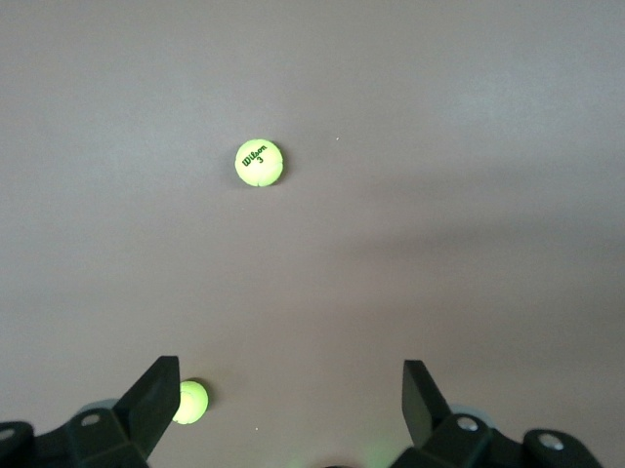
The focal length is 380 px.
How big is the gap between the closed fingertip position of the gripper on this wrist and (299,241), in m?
0.45

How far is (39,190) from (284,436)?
0.59m

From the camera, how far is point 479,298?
2.089 ft

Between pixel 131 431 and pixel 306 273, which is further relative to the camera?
pixel 306 273

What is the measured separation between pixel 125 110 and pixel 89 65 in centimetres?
7.9

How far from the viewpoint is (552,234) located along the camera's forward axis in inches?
24.23

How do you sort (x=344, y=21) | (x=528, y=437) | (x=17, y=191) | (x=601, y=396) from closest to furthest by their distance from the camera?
(x=528, y=437) → (x=344, y=21) → (x=17, y=191) → (x=601, y=396)

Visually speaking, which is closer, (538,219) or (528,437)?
(528,437)

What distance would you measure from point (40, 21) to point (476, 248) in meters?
0.74

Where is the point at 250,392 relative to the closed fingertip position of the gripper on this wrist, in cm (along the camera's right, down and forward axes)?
(-10.5, 21.3, 50.6)

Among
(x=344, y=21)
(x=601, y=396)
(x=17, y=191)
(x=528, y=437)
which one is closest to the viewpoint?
(x=528, y=437)

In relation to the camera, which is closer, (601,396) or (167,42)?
(167,42)

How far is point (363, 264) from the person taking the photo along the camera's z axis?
0.62m

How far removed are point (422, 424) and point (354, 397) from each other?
0.59 m

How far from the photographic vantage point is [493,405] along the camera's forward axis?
0.68m

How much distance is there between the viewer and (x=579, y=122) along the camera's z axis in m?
0.58

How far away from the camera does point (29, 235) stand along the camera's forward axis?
0.61 meters

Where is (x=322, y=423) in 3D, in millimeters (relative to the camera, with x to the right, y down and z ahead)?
(13, 338, 685)

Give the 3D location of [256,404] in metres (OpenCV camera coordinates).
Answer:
(-0.106, 0.298, 0.676)

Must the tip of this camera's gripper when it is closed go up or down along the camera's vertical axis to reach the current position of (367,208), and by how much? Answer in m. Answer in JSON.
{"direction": "up", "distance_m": 0.110}

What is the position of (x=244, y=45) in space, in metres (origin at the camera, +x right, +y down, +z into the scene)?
(-0.104, -0.283, 0.551)

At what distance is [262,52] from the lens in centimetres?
55.3

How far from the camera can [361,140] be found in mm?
581

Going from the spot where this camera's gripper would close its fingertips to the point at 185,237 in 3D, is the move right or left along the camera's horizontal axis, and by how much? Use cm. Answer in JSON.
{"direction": "left", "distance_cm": 20.1}

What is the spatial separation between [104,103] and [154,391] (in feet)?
1.87

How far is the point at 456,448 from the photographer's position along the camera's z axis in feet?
0.32

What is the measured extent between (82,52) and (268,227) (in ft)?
1.23
